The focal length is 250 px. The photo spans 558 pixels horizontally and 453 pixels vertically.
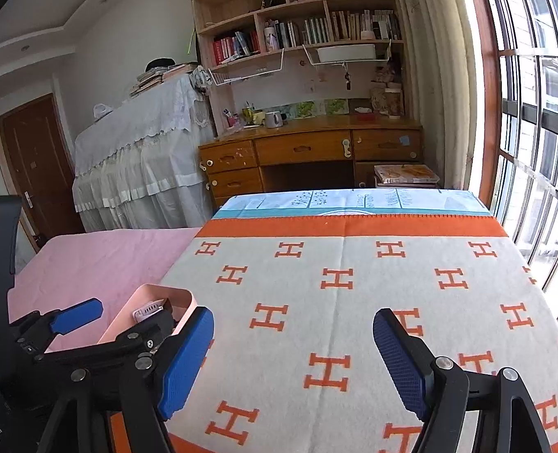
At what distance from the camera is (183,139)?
1396mm

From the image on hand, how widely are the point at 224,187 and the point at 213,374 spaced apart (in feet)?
4.271

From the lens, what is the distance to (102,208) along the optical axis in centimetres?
170.2

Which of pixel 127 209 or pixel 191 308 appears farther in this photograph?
pixel 127 209

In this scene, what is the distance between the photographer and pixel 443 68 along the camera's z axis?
1.906ft

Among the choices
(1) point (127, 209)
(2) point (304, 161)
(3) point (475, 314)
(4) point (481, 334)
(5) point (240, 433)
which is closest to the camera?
(5) point (240, 433)

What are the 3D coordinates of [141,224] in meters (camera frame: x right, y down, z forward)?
(-1.007, -0.034, 1.641)

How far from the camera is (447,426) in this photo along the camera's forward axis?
0.037 m

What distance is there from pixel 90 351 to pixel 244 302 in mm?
278

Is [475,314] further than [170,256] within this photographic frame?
No

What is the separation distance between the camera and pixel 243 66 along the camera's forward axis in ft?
4.757

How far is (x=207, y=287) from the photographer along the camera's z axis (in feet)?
1.300

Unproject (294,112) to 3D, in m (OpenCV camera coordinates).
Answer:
(0.099, -0.806, 1.646)

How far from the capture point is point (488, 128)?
638 millimetres

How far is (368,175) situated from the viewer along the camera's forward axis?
1.183m

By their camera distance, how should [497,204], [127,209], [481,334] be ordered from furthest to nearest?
[127,209]
[497,204]
[481,334]

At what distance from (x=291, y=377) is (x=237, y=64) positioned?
5.523 feet

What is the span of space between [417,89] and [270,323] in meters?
1.309

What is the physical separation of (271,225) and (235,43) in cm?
148.9

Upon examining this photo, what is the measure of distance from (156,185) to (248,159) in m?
0.632

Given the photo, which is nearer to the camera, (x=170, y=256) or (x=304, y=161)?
(x=170, y=256)

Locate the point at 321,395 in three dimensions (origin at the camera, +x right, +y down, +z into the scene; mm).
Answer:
(41, 171, 210)

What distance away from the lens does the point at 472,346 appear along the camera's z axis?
201mm
